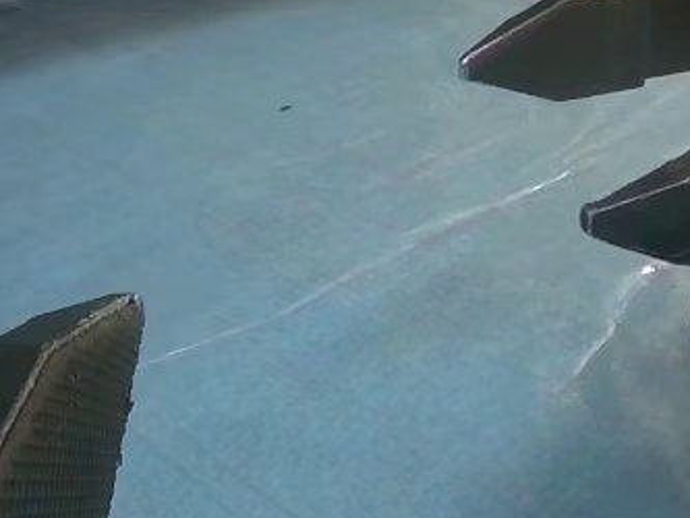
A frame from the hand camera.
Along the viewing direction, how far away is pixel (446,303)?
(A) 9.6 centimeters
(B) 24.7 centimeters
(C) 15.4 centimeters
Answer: B
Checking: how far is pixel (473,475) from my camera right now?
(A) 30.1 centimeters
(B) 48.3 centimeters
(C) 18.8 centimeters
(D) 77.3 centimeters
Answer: C
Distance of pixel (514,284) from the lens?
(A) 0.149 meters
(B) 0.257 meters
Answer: B
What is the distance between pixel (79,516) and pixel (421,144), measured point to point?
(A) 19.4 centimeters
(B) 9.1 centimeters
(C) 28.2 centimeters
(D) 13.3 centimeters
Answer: C
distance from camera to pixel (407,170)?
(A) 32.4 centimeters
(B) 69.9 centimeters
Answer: A
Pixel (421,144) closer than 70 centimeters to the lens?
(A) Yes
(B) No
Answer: A
